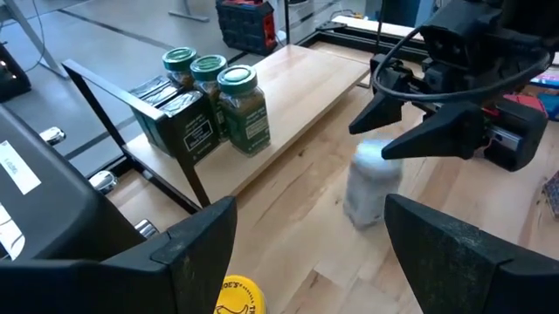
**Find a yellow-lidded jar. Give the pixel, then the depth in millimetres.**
(x=236, y=296), 194 mm

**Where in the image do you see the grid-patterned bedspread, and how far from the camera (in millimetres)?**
grid-patterned bedspread not found

